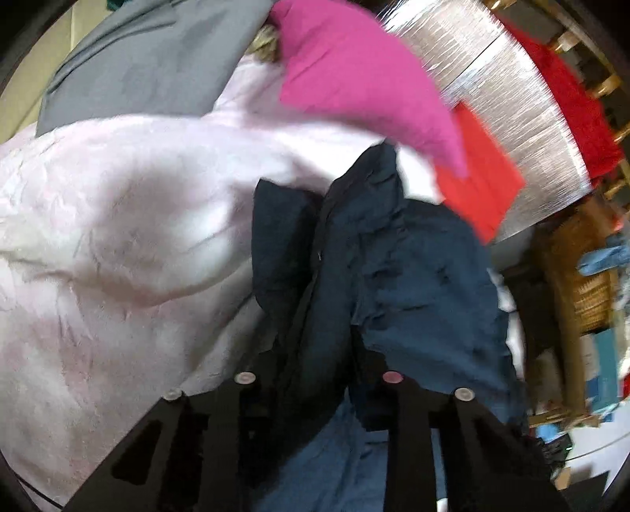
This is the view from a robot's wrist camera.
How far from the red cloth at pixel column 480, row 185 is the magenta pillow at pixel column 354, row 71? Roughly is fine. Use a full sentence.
The red cloth at pixel column 480, row 185 lies at a distance from the magenta pillow at pixel column 354, row 71 of about 602 mm.

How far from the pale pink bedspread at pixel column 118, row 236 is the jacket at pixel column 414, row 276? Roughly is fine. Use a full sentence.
The pale pink bedspread at pixel column 118, row 236 lies at a distance from the jacket at pixel column 414, row 276 of about 230 mm.

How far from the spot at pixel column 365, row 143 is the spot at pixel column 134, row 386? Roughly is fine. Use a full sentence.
The spot at pixel column 365, row 143 lies at a distance from the spot at pixel column 134, row 386 of about 389 mm.

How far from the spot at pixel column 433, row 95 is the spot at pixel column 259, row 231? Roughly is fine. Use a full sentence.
The spot at pixel column 433, row 95 lies at a distance from the spot at pixel column 259, row 231 of about 336 mm.

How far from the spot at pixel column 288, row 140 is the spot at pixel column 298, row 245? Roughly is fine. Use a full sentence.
The spot at pixel column 288, row 140 lies at a distance from the spot at pixel column 298, row 245 of about 222 mm.

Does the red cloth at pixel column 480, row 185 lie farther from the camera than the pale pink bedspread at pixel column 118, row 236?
yes

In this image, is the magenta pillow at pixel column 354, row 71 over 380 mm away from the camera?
no

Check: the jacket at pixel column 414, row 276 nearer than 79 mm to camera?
no

